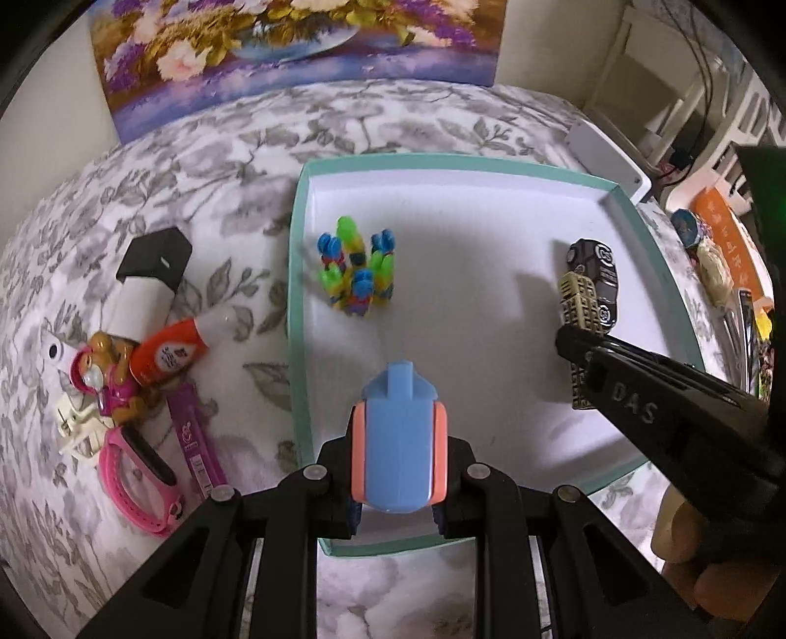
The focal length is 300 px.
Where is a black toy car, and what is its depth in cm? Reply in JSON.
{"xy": [590, 258], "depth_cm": 16.8}
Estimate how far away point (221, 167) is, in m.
0.216
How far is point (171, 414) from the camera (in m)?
0.134
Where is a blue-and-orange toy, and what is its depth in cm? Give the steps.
Location: (399, 422)
Edges: (351, 438), (447, 436)
Size in the image = sqrt((447 - 351)^2 + (438 - 436)^2) = 96 px
Actual size: about 2.4 cm
Depth = focal length * actual size / size in the image = 300 * 2.4 / 96 = 7.5 cm
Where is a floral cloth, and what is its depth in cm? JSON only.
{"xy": [216, 174], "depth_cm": 21.3}
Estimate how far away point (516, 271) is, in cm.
18.7
